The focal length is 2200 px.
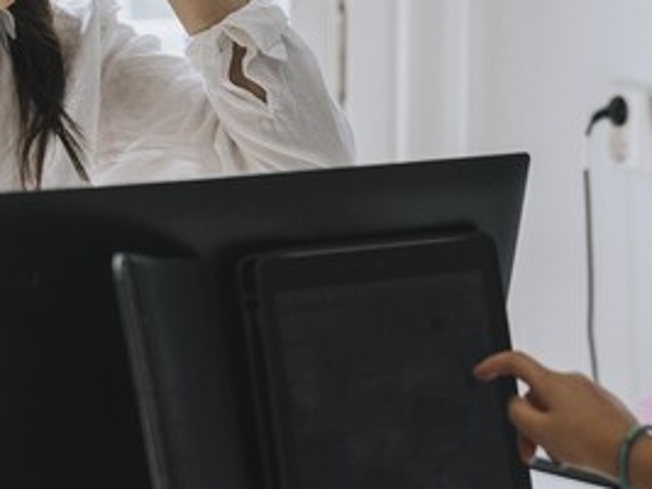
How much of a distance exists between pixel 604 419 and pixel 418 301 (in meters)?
0.14

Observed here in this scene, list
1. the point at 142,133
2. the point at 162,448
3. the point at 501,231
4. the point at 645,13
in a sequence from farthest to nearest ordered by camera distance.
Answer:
the point at 645,13
the point at 142,133
the point at 501,231
the point at 162,448

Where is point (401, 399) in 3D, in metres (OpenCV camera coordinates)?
(0.04, 0.09, 1.26)

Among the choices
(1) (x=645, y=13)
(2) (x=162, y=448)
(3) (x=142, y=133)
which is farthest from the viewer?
(1) (x=645, y=13)

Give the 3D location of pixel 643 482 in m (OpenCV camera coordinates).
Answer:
(0.19, 0.14, 1.31)

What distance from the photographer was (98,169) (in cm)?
203

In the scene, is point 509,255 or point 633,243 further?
point 633,243

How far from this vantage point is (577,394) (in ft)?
4.29

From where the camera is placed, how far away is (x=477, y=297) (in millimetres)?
1304

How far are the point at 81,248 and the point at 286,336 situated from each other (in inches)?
4.8

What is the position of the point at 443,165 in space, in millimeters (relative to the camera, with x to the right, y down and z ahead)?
(70, -48, 1321)

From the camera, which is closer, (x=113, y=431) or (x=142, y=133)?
(x=113, y=431)

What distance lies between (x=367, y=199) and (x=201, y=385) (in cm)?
18

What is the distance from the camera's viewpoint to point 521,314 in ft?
9.17

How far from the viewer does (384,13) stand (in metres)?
2.81

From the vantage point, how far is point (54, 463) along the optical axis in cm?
125

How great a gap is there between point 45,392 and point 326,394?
154mm

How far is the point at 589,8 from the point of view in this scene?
8.64ft

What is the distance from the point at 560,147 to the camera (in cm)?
270

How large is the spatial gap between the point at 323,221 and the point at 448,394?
0.12 m

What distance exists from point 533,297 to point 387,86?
0.33 metres

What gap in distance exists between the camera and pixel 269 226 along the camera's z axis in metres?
1.26
